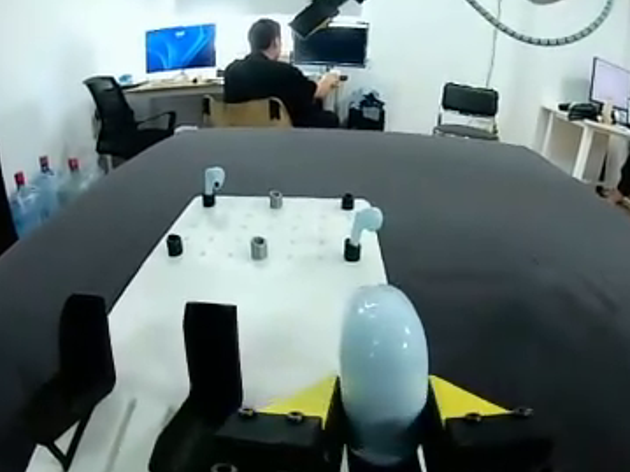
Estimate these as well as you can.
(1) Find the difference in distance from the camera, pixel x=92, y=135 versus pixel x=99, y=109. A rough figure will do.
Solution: 0.3 metres.
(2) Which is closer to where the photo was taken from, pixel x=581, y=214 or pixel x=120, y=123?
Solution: Pixel x=581, y=214.
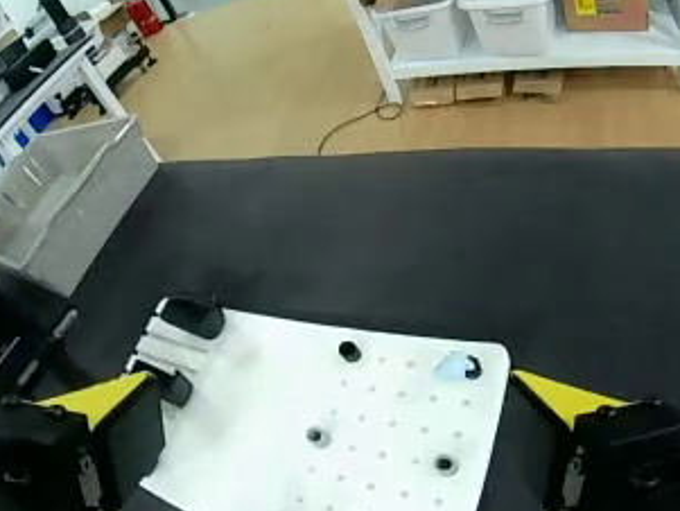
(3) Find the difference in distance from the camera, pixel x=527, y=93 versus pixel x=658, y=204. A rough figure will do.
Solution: 1.2 metres.
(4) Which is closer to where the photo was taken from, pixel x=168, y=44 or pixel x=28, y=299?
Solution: Pixel x=28, y=299.
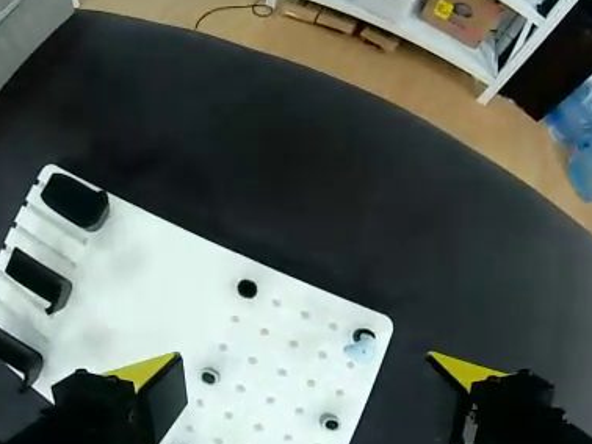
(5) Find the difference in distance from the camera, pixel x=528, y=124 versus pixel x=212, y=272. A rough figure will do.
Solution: 1.2 metres.
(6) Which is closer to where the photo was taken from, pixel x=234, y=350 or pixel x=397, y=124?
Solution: Pixel x=234, y=350.
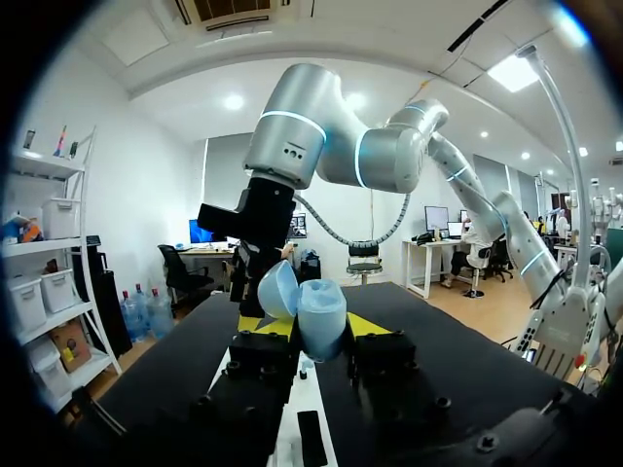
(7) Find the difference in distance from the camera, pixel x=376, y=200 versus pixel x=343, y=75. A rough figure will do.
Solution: 1.4 metres.
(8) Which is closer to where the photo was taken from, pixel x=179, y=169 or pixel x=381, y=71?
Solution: Pixel x=381, y=71.
